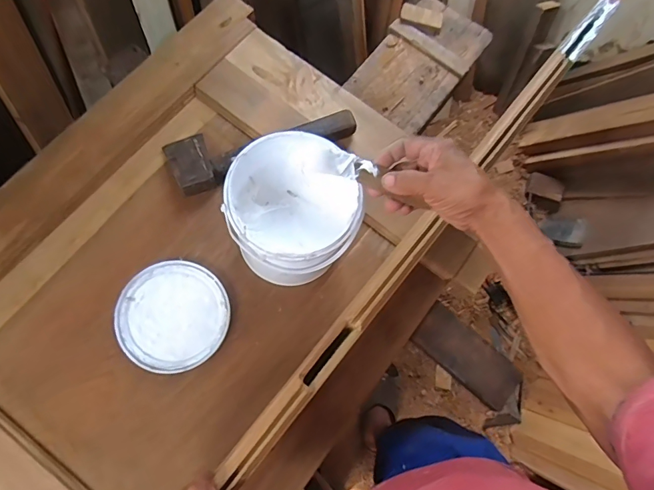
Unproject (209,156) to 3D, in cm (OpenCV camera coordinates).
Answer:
(-20.4, -15.4, 74.7)

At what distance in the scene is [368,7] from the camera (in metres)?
1.295

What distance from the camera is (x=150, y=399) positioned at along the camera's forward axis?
0.648 meters

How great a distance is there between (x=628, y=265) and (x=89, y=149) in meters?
1.482

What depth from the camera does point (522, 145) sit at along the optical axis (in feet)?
5.145

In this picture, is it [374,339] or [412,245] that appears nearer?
[412,245]

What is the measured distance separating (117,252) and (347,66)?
86.0 centimetres

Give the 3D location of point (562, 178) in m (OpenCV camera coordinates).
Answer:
(0.811, -0.229, 1.526)

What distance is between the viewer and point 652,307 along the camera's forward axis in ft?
3.761

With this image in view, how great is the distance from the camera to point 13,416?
1.995 feet

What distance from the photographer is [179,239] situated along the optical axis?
721 mm

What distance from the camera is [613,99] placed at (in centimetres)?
145.4

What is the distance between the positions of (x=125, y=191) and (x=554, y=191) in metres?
1.351

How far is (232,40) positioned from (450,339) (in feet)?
2.244

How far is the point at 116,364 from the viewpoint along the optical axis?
2.146 ft

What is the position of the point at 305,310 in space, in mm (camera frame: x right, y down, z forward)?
(-35, 109, 711)

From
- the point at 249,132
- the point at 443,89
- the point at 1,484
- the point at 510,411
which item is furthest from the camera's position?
the point at 510,411

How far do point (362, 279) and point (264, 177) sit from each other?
0.242 meters

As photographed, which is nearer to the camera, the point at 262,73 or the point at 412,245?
the point at 412,245

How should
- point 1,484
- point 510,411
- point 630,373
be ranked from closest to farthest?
point 630,373 → point 1,484 → point 510,411

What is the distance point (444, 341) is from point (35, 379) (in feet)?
2.145

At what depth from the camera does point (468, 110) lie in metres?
1.539
